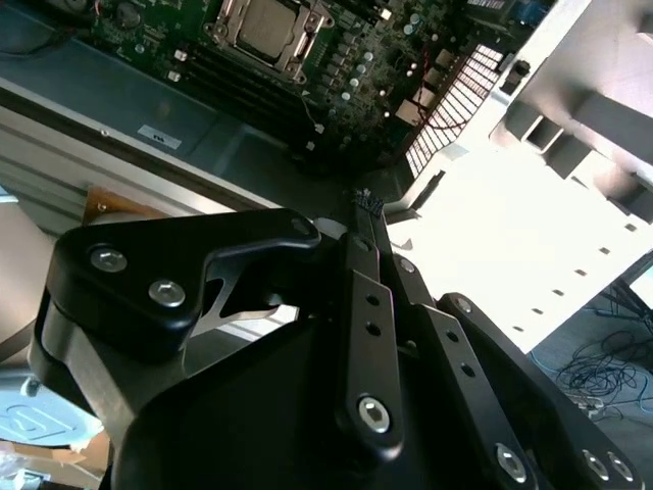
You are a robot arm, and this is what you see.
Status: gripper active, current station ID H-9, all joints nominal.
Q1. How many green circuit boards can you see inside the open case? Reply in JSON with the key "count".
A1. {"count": 1}

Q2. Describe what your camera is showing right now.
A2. A black mechanical gripper with silver screws reaches toward an open metal computer case holding a green circuit board, with a bright white panel to the right and tangled cables beyond it.

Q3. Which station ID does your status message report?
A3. The status message reports station ID H-9.

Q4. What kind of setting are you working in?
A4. It looks like an indoor workspace with an open computer chassis and loose cables on the floor.

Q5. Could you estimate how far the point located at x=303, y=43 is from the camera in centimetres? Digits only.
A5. 36

